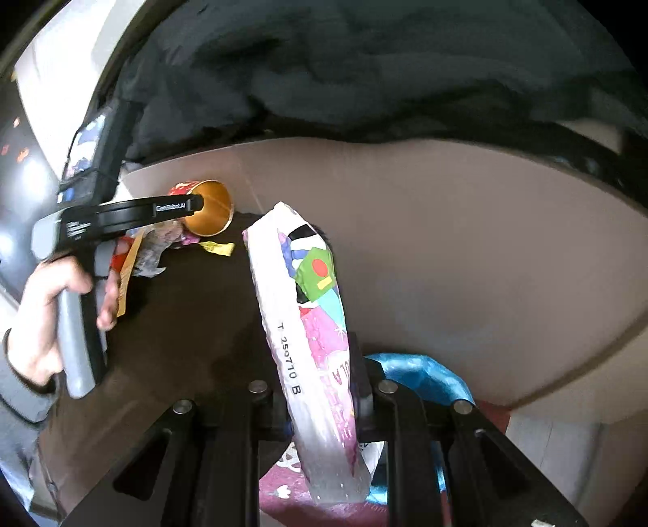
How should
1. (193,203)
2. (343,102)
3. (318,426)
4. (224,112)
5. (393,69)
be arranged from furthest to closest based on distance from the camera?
(193,203) → (224,112) → (343,102) → (393,69) → (318,426)

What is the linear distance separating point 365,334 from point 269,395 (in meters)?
0.33

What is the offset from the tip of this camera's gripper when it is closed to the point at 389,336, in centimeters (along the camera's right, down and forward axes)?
(9.5, 5.7, 22.0)

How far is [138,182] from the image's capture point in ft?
1.32

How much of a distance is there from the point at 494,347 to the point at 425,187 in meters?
0.22

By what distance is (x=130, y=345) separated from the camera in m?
0.18

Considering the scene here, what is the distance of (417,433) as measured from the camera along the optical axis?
0.163ft

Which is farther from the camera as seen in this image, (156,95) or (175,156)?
(175,156)

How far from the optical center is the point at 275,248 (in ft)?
0.28

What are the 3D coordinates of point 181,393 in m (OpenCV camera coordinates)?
(-0.107, 0.091, 0.149)

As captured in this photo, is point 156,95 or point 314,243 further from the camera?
point 156,95

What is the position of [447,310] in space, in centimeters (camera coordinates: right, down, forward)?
(13.2, 4.1, 24.1)

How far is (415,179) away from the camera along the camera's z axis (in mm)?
154

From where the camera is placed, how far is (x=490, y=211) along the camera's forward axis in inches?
5.40

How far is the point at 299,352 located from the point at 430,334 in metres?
0.27

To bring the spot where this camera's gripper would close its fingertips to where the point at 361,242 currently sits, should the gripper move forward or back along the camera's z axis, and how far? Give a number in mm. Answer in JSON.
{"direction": "forward", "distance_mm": 103}

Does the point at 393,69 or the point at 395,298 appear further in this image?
the point at 395,298

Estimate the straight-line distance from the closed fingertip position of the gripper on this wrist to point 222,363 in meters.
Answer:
0.09

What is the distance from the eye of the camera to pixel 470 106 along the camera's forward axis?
0.09 m

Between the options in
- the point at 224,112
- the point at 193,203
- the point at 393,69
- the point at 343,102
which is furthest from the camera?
the point at 193,203

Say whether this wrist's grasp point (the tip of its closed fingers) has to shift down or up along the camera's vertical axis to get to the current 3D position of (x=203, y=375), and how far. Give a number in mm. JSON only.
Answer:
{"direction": "down", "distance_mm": 40}

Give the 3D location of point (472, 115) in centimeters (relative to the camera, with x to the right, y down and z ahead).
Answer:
(7.8, -8.2, 9.4)

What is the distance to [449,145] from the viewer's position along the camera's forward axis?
0.12 metres

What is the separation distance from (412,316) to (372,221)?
0.14m

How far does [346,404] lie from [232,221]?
263mm

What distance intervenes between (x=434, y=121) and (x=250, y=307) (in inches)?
7.35

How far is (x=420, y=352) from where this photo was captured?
0.34 meters
